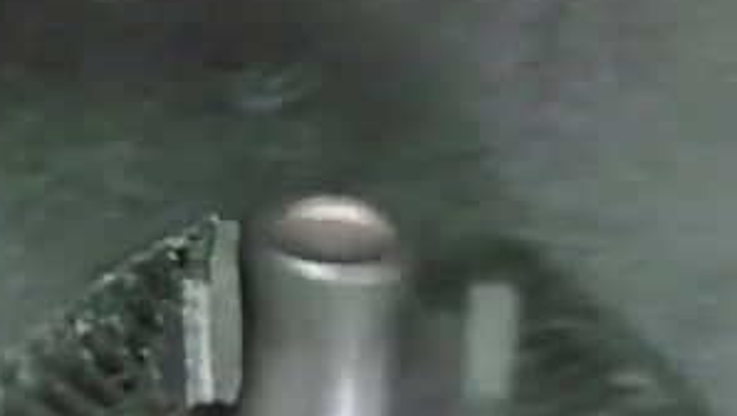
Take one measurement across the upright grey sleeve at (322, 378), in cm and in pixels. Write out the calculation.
True span ≈ 1.5 cm
Edge pixels: (247, 376), (392, 380)
Span in pixels = √((392 − 247)² + (380 − 376)²) = 145 px
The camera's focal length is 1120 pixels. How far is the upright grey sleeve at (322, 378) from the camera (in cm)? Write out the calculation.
Depth = focal length × true span ÷ span in pixels = 1120 × 1.5 ÷ 145 = 11.6 cm
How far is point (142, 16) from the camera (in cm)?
11.3
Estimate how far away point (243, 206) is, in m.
0.119
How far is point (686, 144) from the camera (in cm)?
11.2
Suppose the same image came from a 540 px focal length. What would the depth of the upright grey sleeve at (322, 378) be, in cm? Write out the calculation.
Depth = focal length × true span ÷ span in pixels = 540 × 1.5 ÷ 145 = 5.6 cm
